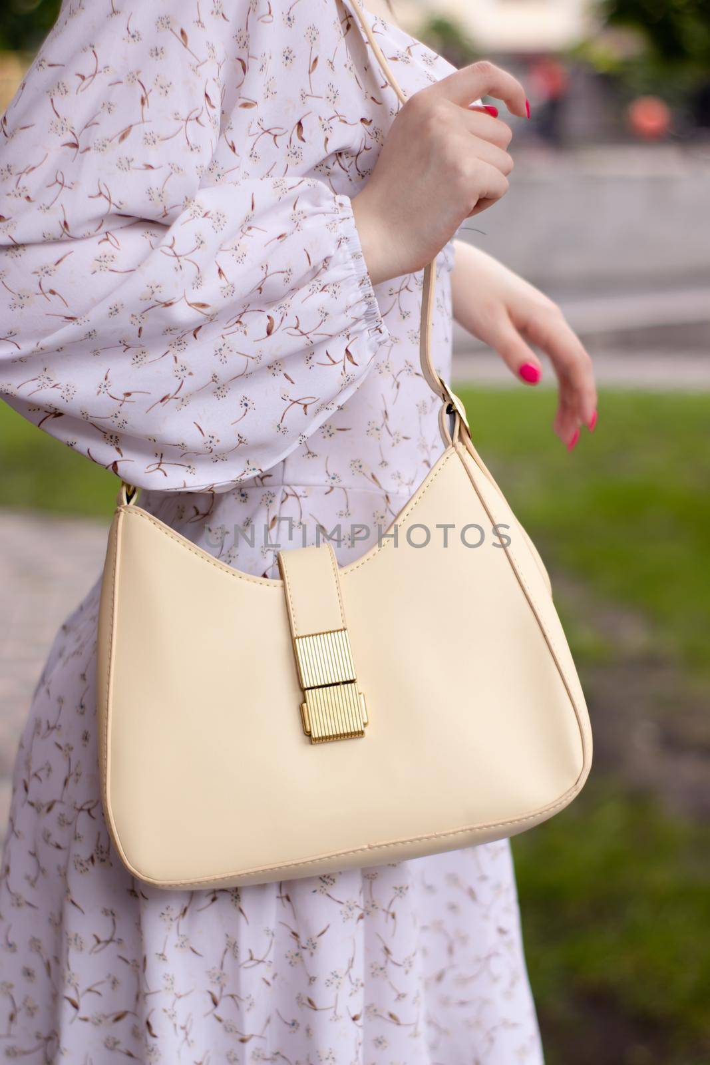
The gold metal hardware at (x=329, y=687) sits 0.92 m from the camera.
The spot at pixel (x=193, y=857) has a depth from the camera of 0.91 m.
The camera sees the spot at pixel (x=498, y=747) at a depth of 0.93 m.
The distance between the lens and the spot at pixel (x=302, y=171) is 0.96 m.
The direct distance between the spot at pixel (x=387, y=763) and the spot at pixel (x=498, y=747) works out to 0.06 m.
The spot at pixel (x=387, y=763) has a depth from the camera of 0.92 m.
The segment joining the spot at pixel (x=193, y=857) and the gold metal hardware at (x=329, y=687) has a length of 0.12 m.
